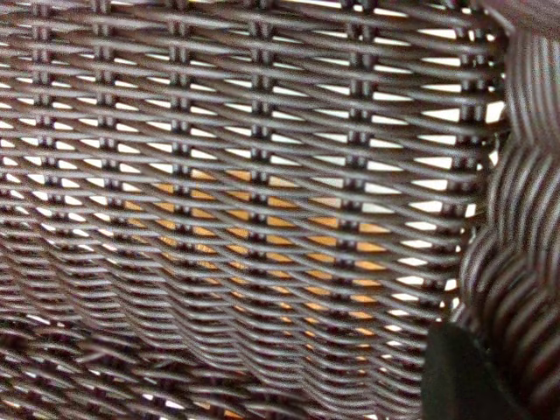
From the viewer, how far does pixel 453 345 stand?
4.27 inches

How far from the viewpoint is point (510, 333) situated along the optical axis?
0.401ft
